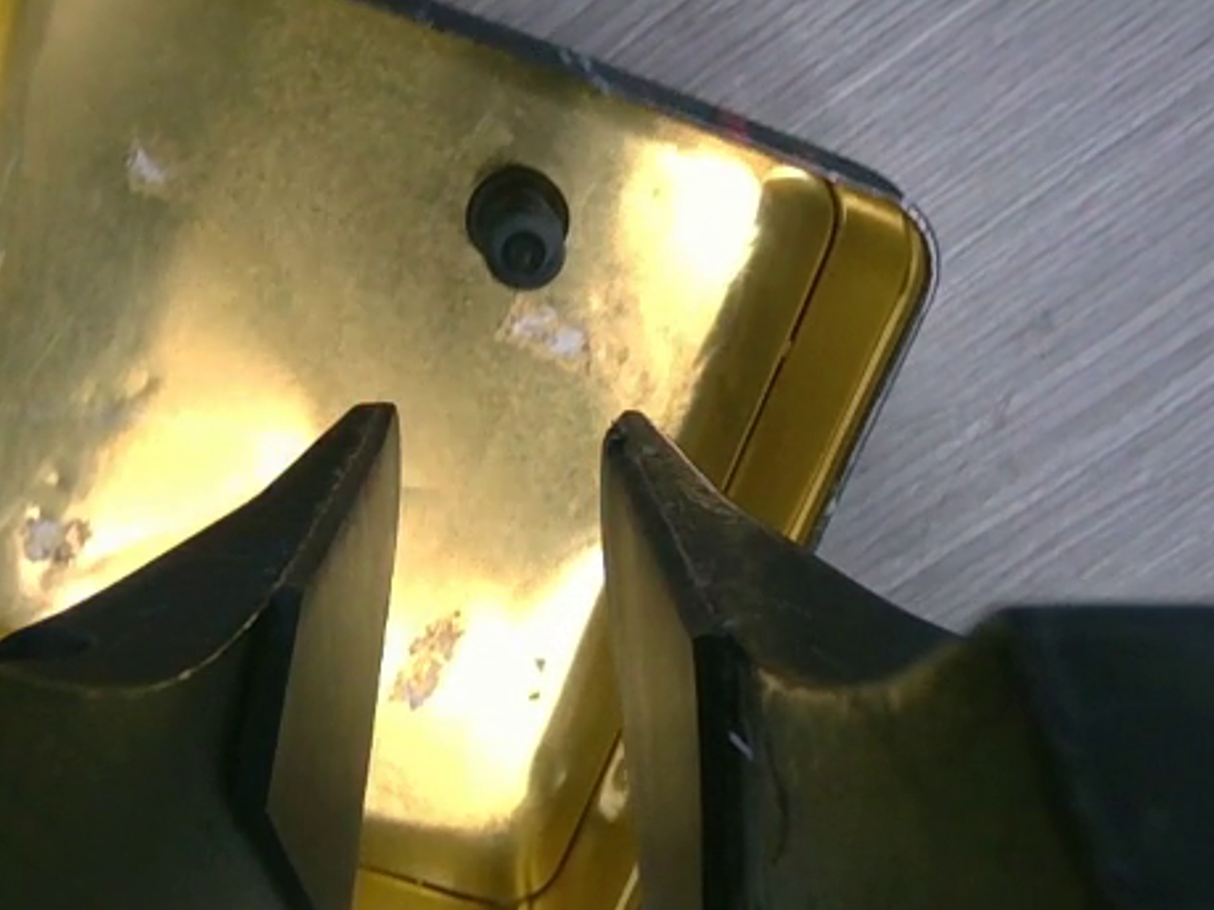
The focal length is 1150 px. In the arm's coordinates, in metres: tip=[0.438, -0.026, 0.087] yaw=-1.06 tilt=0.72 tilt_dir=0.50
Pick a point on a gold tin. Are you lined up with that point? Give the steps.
Gold tin: pixel (120, 144)
Going straight down, the gripper lands at: (493, 335)
Offset right in the image ≈ -0.068 m
Offset up in the image ≈ 0.037 m
Image right, in the arm's axes = (cos(yaw), sin(yaw)) = (cos(-1.06), sin(-1.06)) = (0.489, -0.872)
Image up, in the arm's axes = (-sin(yaw), cos(yaw)) = (0.872, 0.489)
Move = offset right * image right + offset up * image up = -0.068 * (0.489, -0.872) + 0.037 * (0.872, 0.489) = (-0.001, 0.077) m
Goal = tip + move = (0.438, -0.026) + (-0.001, 0.077) = (0.437, 0.051) m
Length of the move = sqrt((-0.001)^2 + 0.077^2) = 0.077 m
Lined up (within 0.02 m)? 0.077 >= 0.02, so no
